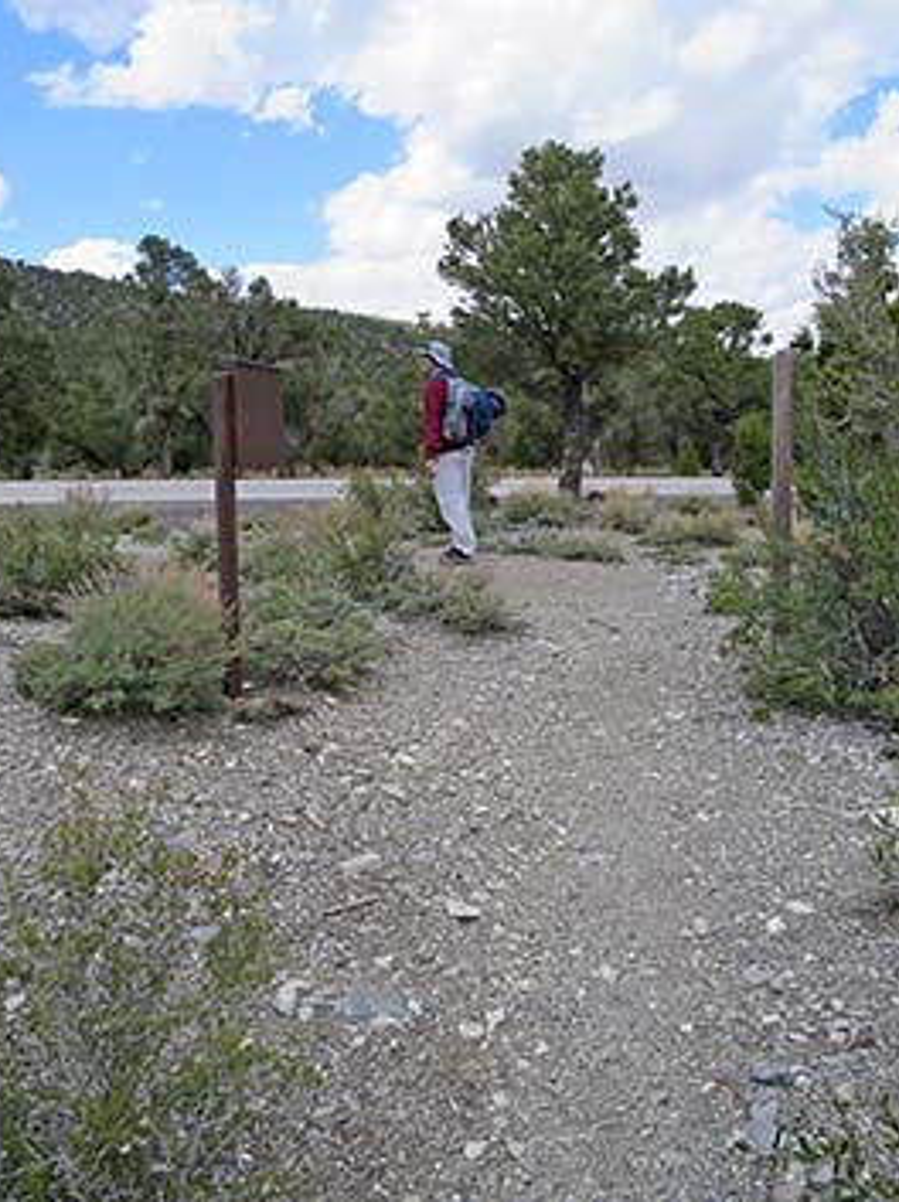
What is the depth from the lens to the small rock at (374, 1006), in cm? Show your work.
Edges: (341, 997), (418, 1011)
True size across the view: about 23.4 cm
Size in the image = sqrt((418 - 341)^2 + (1011 - 997)^2) = 78 px
Focal length: about 1080 px
Depth = focal length * true size / size in the image = 1080 * 23.4 / 78 = 324.0 cm
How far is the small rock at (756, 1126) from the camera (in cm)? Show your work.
Edges: (775, 1089), (752, 1153)
True size across the view: about 17.0 cm
Size in the image = sqrt((775 - 752)^2 + (1153 - 1089)^2) = 68 px
Depth = focal length * true size / size in the image = 1080 * 17.0 / 68 = 270.0 cm
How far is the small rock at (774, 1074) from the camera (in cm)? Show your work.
Edges: (750, 1074), (799, 1076)
True size across the view: about 12.9 cm
Size in the image = sqrt((799 - 750)^2 + (1076 - 1074)^2) = 49 px
Depth = focal length * true size / size in the image = 1080 * 12.9 / 49 = 284.3 cm
